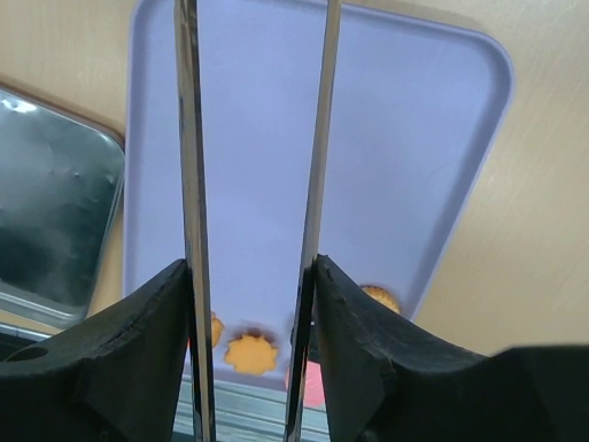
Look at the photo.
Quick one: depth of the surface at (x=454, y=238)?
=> 12.9 inches.
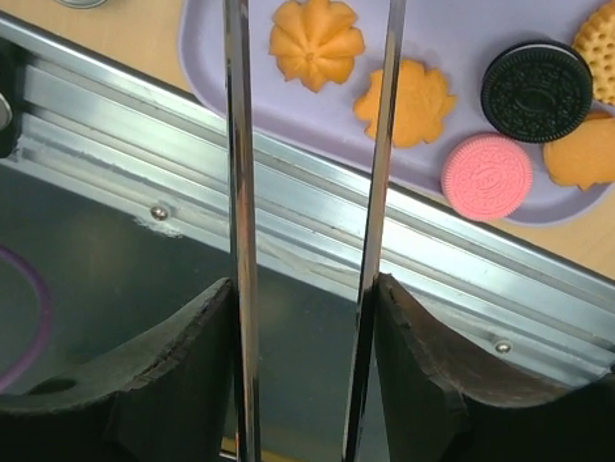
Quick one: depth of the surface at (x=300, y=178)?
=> 11.3 inches.
